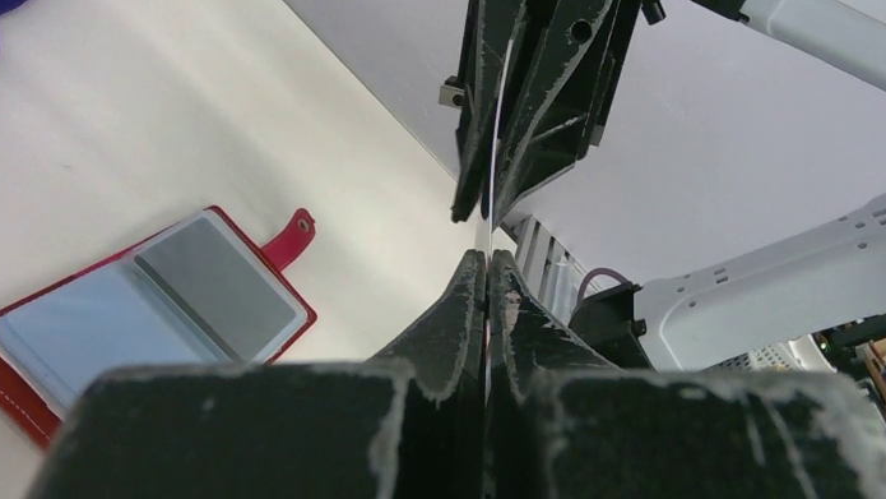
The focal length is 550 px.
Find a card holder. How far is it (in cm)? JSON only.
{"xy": [137, 313], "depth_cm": 28.5}
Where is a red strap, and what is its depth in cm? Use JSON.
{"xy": [283, 249], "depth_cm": 37.9}
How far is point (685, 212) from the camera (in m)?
0.691
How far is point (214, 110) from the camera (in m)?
0.419
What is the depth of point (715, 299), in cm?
36.9
